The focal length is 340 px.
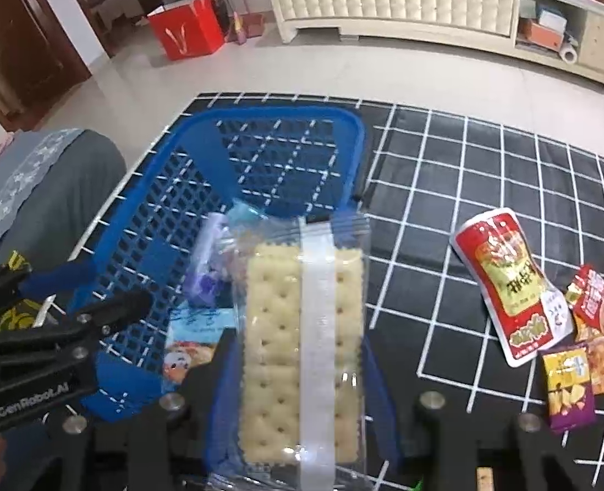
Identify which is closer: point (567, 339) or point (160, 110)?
point (567, 339)

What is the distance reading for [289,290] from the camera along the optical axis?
0.379ft

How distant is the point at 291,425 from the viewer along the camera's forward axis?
0.103 m

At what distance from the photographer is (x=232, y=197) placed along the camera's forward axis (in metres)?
0.352

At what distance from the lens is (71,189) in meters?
0.603

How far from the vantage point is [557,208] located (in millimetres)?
298

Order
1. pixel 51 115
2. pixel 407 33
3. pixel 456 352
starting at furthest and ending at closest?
pixel 51 115
pixel 407 33
pixel 456 352

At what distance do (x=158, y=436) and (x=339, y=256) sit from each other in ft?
0.272

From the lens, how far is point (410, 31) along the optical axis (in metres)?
1.246

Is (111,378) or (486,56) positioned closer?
(111,378)

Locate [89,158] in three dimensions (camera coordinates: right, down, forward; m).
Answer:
(-0.485, -0.201, 0.644)

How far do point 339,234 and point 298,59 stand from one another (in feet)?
5.102

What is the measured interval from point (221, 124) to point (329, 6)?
1.432m

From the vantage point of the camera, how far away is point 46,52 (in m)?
1.928

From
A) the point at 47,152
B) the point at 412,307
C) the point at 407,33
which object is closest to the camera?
the point at 412,307

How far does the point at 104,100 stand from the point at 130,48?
963mm

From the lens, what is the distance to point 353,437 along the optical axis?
0.334 feet

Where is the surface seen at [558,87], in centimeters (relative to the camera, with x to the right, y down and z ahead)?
(110.1, -68.3, 101.7)

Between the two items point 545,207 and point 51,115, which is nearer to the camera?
point 545,207

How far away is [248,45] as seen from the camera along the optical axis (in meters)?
1.634

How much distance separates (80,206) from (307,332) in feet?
2.367

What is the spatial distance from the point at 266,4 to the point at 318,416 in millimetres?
2220

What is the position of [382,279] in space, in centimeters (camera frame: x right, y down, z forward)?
(7.4, 3.1, 30.3)
